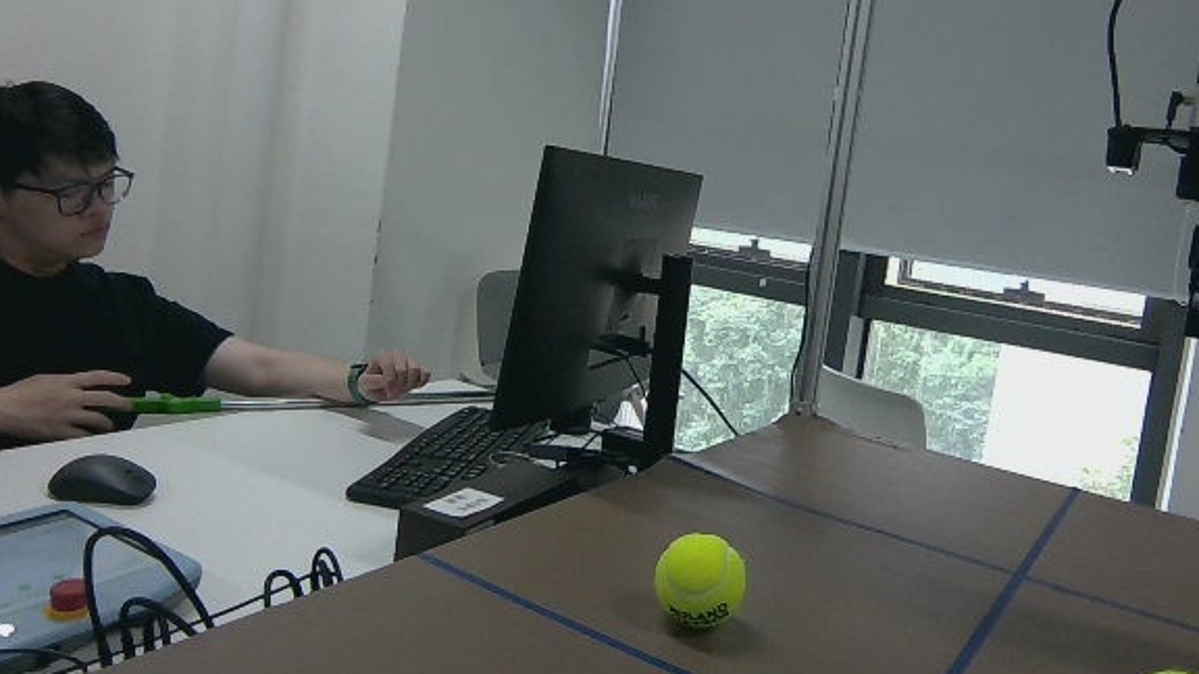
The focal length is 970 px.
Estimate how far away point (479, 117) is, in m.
2.490
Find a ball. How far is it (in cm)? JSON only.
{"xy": [702, 571], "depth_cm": 71.8}
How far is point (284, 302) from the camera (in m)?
2.426
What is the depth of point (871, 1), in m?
1.526
